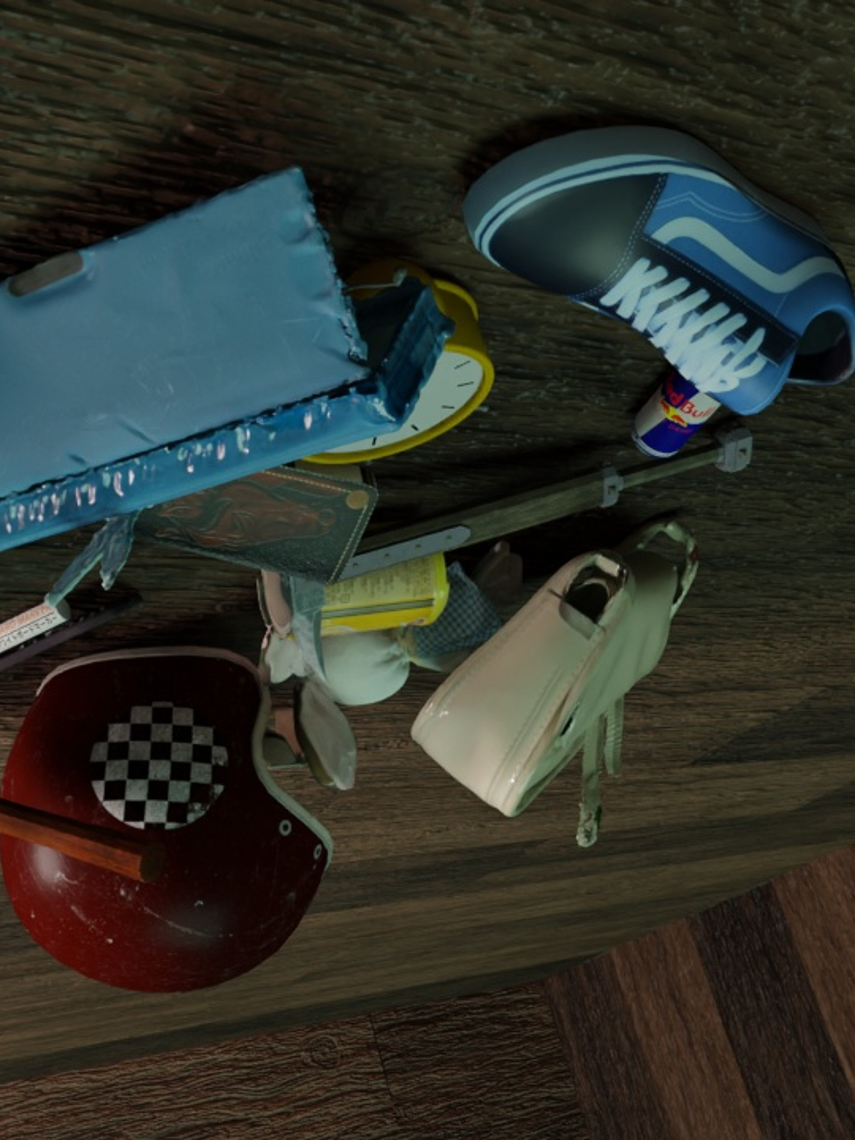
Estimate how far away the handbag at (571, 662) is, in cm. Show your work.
Edge pixels: (690, 535), (577, 844)
True span ≈ 21.6 cm
Apparent span = √((690 − 577)² + (844 − 535)²) = 329 px
Focal length ≈ 1450 px
Depth = focal length × true span / apparent span = 1450 × 21.6 / 329 = 95.2 cm
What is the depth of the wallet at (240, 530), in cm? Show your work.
Edge pixels: (141, 511), (354, 553)
True span ≈ 11.4 cm
Apparent span = √((354 − 141)² + (553 − 511)²) = 217 px
Depth = focal length × true span / apparent span = 1450 × 11.4 / 217 = 76.2 cm
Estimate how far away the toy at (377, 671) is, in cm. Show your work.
Edge pixels: (256, 583), (522, 583)
True span ≈ 18.1 cm
Apparent span = 522 − 256 = 266 px
Depth = focal length × true span / apparent span = 1450 × 18.1 / 266 = 98.7 cm
